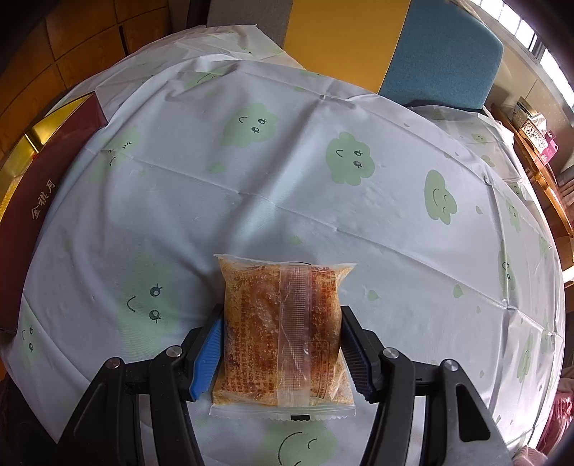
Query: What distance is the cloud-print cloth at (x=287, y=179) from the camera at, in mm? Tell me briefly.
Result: Roughly 154mm.
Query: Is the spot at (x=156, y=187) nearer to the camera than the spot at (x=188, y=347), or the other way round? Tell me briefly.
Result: the spot at (x=188, y=347)
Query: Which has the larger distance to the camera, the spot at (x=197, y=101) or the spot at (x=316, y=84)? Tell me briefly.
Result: That's the spot at (x=316, y=84).
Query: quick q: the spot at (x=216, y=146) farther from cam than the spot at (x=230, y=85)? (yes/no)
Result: no
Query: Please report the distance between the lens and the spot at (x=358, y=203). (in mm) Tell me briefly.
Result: It's 154mm away.
